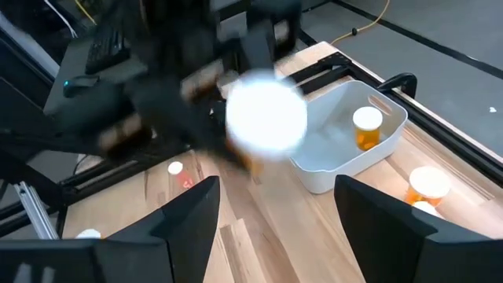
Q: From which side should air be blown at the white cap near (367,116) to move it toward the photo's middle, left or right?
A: right
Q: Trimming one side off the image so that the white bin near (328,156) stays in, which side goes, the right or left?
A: left
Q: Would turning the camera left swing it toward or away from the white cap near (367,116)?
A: away from
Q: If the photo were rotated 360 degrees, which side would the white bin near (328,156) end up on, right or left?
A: right
